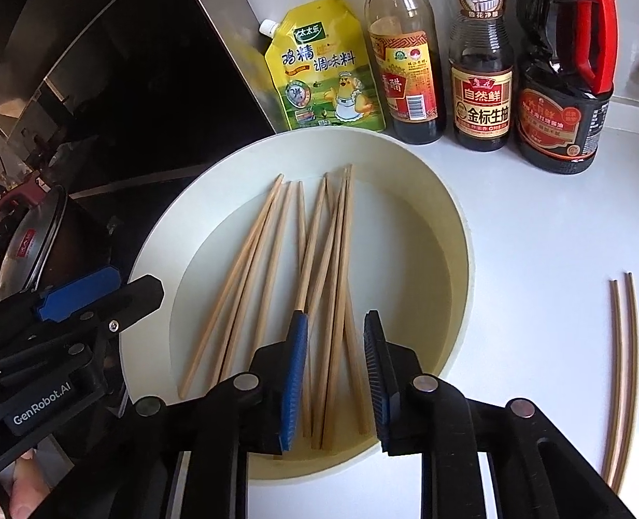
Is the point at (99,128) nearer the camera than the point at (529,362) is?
no
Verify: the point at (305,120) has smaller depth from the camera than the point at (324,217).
no
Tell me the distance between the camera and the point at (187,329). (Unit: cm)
28.3 cm
